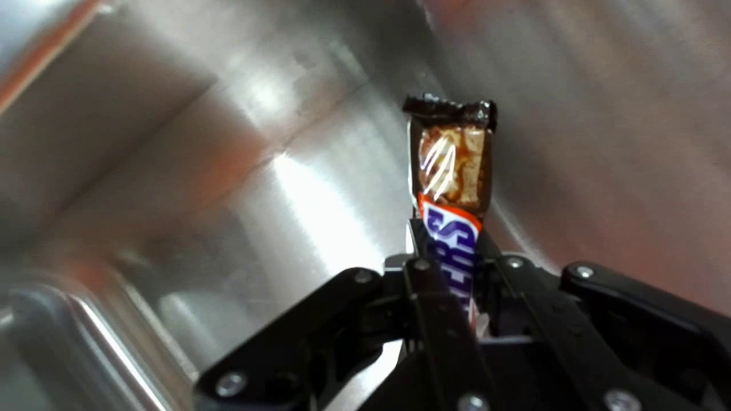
Query: The spot at column 480, row 285 is how far from the packet seen at column 454, row 165? Report lengths in centimetres. A rough figure will do. Don't use digits.
Result: Four centimetres.
Query: Please estimate how far the spot at column 664, row 182 lies from the spot at column 241, row 390. Report lengths in centimetres. A rough figure will do. Don't use digits.
Result: Nineteen centimetres.
Query: which of the spot at column 241, row 390 and the packet seen at column 454, row 165 does the camera see from farther away
Result: The packet seen at column 454, row 165.
Query: How much is the distance from the spot at column 143, row 245 to the spot at column 593, row 285? Report lengths in centimetres. A rough figure will do. Don't use digits.
Result: Twenty-one centimetres.
Query: Looking at this photo, would you say the spot at column 143, row 245 is nearer to the camera than the spot at column 480, row 285? (yes/no)
Result: No.
Query: Along the viewing direction, how far away is the spot at column 664, row 182? Report lengths in centimetres. A rough figure will do. Don't use digits.
Result: Eighteen centimetres.
Query: Estimate depth: the spot at column 437, row 381. Report lengths in centimetres. A rough figure will do. Don't use digits.
Result: Eight centimetres.
